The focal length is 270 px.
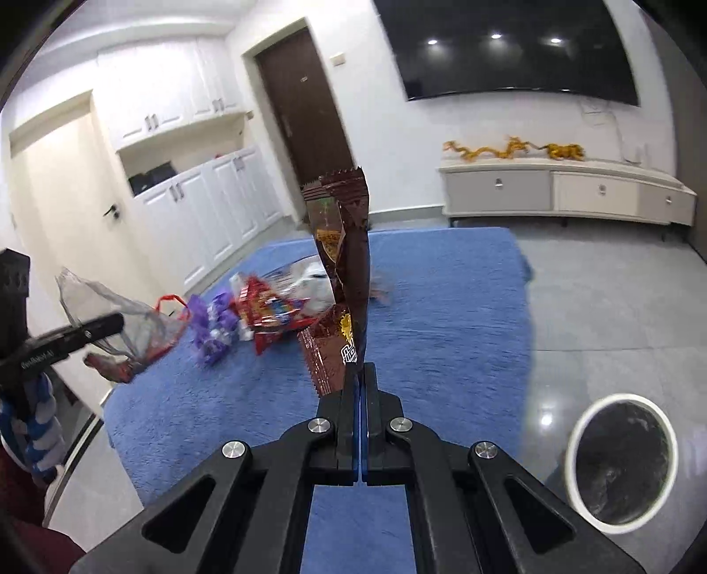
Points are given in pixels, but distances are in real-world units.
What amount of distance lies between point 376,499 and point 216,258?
2290 millimetres

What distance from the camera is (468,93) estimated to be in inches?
44.33

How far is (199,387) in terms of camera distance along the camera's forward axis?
312 mm

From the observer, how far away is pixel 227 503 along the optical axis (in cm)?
4.6

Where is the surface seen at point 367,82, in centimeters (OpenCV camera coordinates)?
(5.2, -139.3, 132.0)

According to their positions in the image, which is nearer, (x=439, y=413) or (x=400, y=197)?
(x=439, y=413)

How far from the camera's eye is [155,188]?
4.747ft

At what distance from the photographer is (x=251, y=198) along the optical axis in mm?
2337

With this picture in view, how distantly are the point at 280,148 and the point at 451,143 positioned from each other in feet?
6.11

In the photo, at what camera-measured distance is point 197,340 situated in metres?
0.34

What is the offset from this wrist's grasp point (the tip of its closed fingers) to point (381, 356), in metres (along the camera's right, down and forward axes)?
(0.022, 0.020, 0.151)

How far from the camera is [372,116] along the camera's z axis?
58.23 inches

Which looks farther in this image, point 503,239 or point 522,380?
point 503,239

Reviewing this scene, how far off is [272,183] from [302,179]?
1.081 feet

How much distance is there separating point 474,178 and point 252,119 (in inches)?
88.37

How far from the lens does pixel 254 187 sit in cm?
235.5

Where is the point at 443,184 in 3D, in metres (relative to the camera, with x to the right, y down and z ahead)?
(0.456, -0.629, 1.325)

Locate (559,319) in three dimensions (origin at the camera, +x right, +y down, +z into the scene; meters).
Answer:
(0.708, 0.062, 0.776)

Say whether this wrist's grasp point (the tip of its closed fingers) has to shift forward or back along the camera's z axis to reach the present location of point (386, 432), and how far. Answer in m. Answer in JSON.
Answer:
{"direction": "back", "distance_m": 0.053}

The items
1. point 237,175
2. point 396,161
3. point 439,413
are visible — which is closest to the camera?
point 439,413

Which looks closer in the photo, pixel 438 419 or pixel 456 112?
pixel 438 419

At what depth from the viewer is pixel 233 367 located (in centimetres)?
32.9

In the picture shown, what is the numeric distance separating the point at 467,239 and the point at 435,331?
0.23 meters

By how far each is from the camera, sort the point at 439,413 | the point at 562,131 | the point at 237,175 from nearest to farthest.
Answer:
the point at 439,413, the point at 562,131, the point at 237,175

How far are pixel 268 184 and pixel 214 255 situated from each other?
1005mm

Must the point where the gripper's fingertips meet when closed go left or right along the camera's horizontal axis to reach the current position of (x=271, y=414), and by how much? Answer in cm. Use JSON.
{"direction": "left", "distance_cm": 9.0}

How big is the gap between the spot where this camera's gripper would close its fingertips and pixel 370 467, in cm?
6.5
